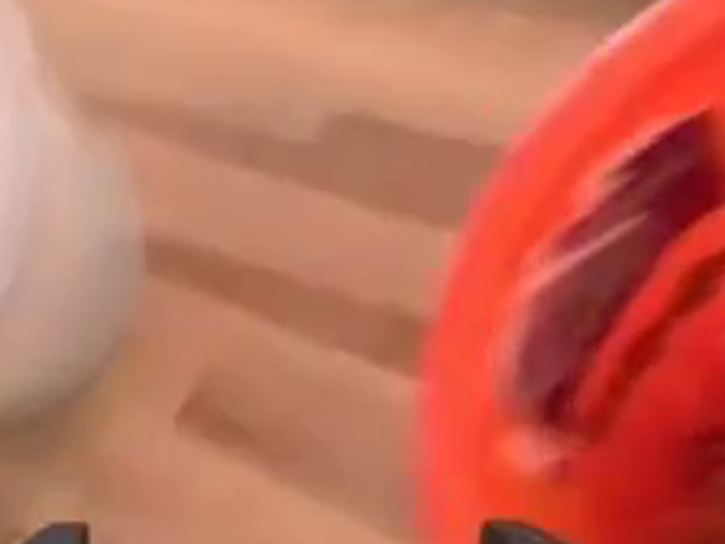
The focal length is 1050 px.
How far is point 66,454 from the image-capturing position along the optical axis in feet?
1.105

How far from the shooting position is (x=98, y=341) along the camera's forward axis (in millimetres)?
331

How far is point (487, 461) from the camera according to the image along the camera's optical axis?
0.174 meters

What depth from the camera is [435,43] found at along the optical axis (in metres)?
0.342

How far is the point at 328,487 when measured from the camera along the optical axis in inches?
12.17

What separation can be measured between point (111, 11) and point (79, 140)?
0.303 ft

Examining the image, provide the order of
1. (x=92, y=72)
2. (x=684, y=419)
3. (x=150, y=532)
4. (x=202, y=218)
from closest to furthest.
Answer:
(x=684, y=419) → (x=150, y=532) → (x=202, y=218) → (x=92, y=72)

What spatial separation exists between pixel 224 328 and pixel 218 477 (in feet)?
0.157

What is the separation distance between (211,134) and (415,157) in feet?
0.235

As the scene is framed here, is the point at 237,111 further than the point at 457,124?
Yes

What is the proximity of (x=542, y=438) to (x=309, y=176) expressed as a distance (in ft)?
0.531

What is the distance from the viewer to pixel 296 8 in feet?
1.185

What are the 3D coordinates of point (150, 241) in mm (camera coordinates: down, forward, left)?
(-11, 351, 72)

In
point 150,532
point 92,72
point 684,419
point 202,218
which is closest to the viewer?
point 684,419

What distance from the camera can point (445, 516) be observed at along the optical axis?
0.162m

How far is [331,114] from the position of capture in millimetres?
345

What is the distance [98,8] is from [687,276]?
0.801 ft

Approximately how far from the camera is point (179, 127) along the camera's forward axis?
14.24 inches

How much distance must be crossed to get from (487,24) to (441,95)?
25mm

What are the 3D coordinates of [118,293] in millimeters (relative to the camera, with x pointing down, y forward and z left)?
(6, 332, 79)

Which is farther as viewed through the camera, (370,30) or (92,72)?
(92,72)

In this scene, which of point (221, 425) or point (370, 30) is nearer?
point (221, 425)

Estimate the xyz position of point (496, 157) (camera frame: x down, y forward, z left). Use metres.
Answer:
(-0.033, 0.324, -0.038)
